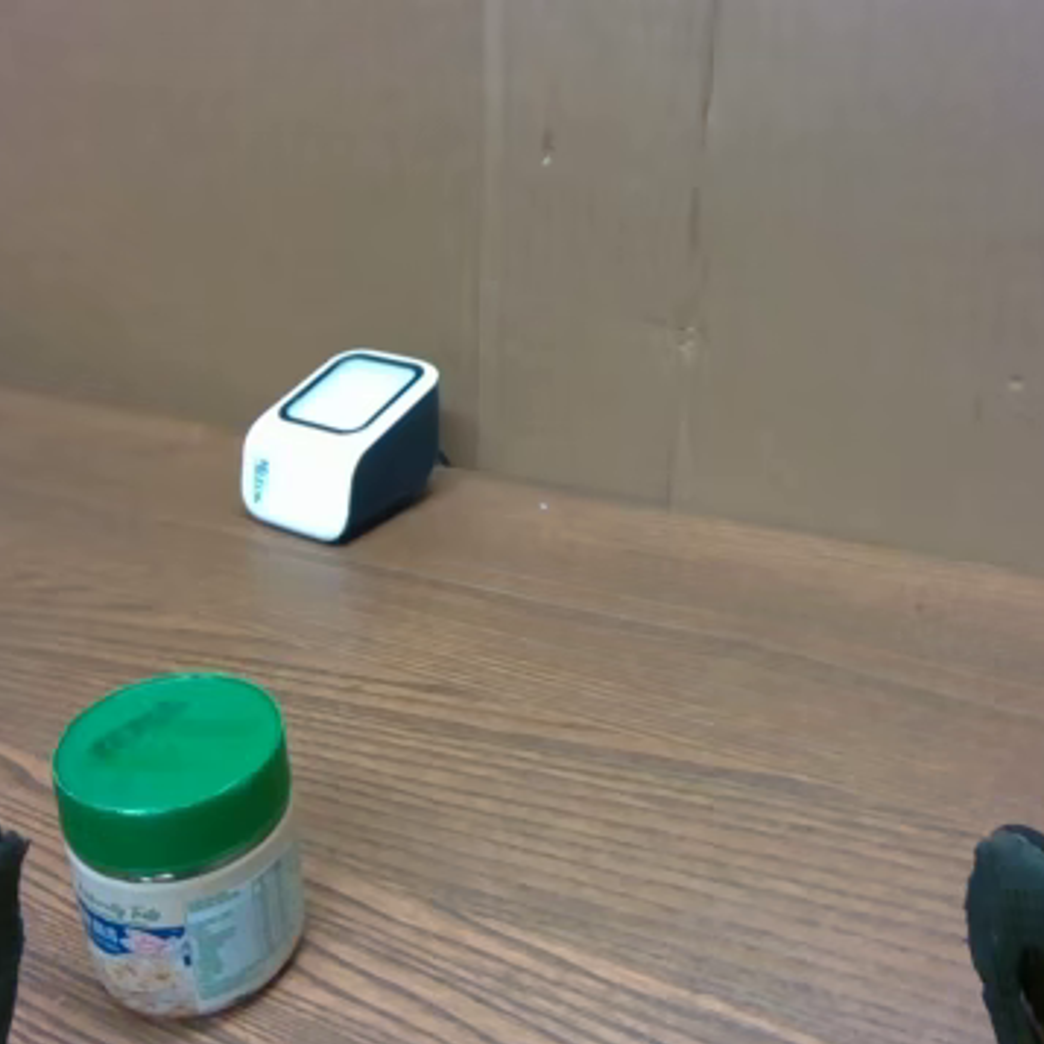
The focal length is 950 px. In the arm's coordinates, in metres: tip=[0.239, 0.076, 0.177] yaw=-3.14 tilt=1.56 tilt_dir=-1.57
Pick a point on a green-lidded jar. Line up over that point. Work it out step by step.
Green-lidded jar: at (171, 773)
Going straight down, the gripper lands: below the picture
Offset right in the picture ≈ -0.095 m
Offset up in the picture ≈ 0.137 m
Picture right, in the arm's axes = (cos(yaw), sin(yaw)) = (cos(-3.14), sin(-3.14)) = (-1.000, -0.002)
Picture up, in the arm's axes = (-sin(yaw), cos(yaw)) = (0.002, -1.000)
Move = offset right × picture right + offset up × picture up = -0.095 × (-1.000, -0.002) + 0.137 × (0.002, -1.000) = (0.095, -0.137) m
New position = tip + move = (0.239, 0.076) + (0.095, -0.137) = (0.334, -0.061) m
Length of the move = √(0.095² + (-0.137)²) = 0.167 m
Lined up before moving (within 0.02 m)? 0.167 ≥ 0.02, so no
